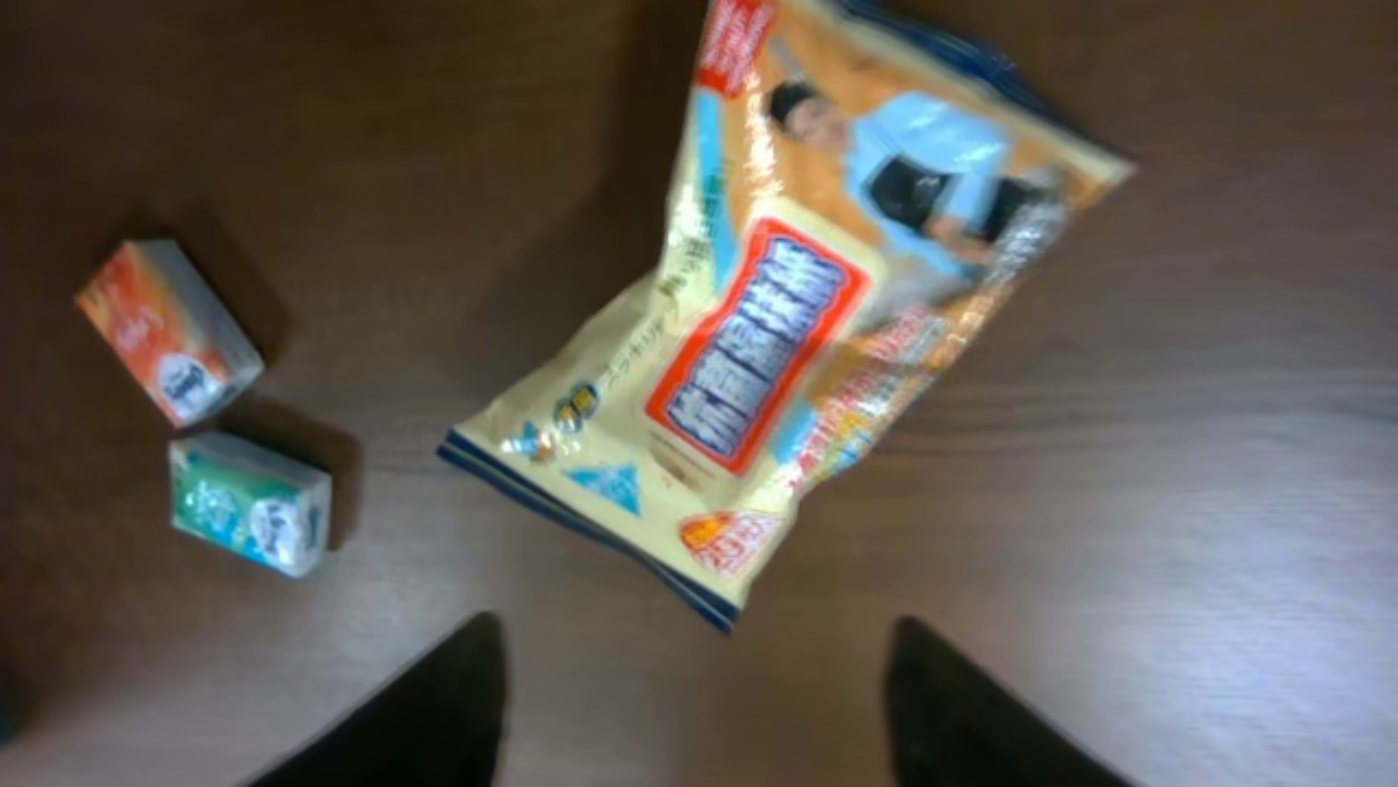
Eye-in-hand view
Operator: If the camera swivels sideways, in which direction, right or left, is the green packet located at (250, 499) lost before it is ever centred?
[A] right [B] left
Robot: A
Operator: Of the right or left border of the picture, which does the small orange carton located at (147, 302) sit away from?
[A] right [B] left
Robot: A
